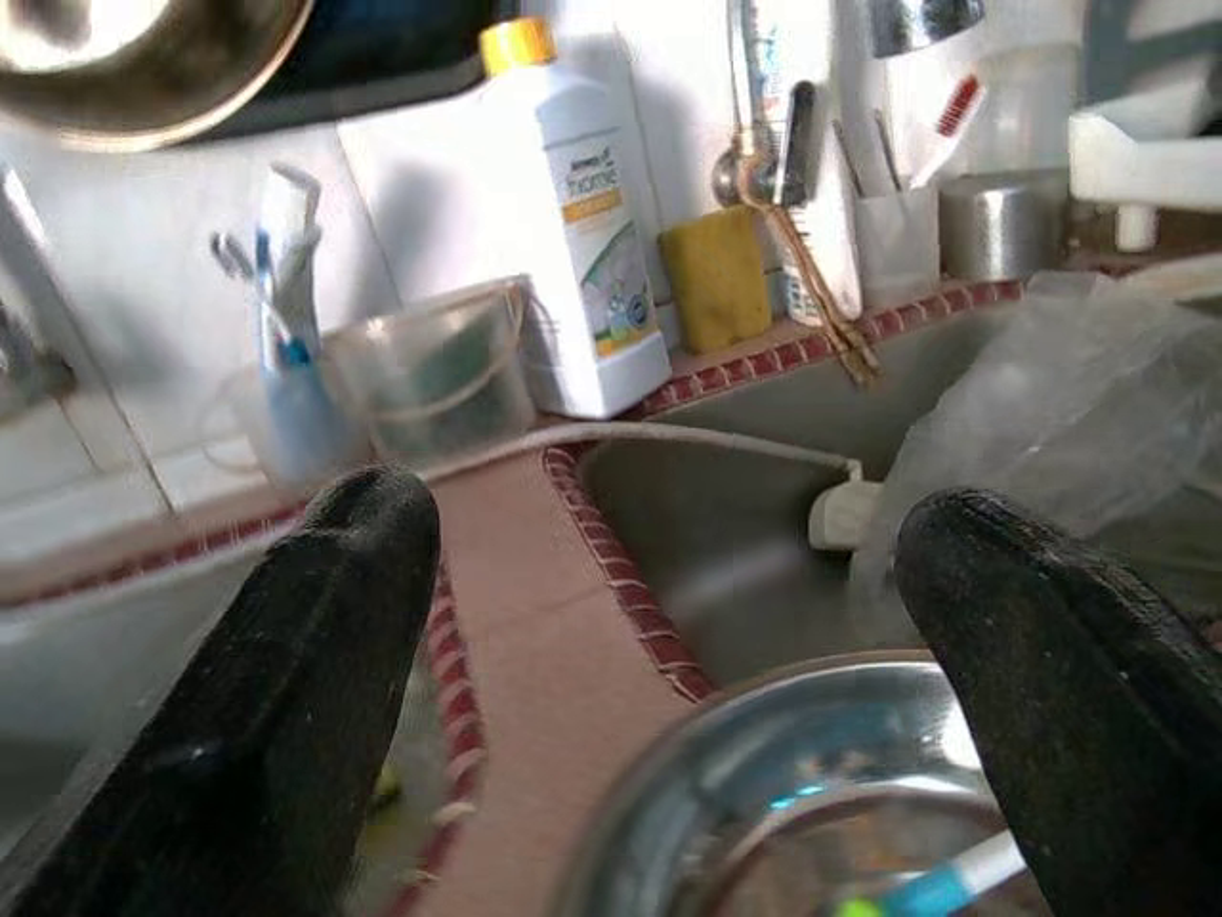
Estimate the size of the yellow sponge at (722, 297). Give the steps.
True size ≈ 9.2 cm
Edge pixels: (703, 217), (734, 343)
Size in pixels = √((734 − 703)² + (343 − 217)²) = 130 px
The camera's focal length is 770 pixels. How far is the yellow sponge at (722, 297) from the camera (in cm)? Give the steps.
Distance from the camera = focal length × true size ÷ size in pixels = 770 × 9.2 ÷ 130 = 54.5 cm
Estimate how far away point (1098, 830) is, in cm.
6.7
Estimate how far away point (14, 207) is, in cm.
44.8
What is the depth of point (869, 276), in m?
0.555
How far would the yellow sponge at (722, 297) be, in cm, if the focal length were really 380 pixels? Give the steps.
Distance from the camera = focal length × true size ÷ size in pixels = 380 × 9.2 ÷ 130 = 26.9 cm
